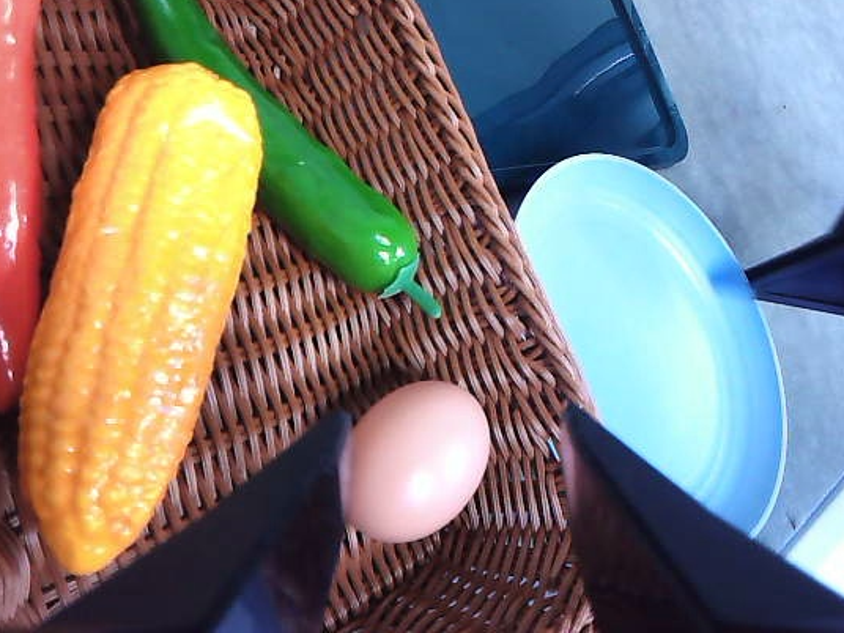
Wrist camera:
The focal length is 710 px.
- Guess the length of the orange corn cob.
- 0.134m.
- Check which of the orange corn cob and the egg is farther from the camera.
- The egg.
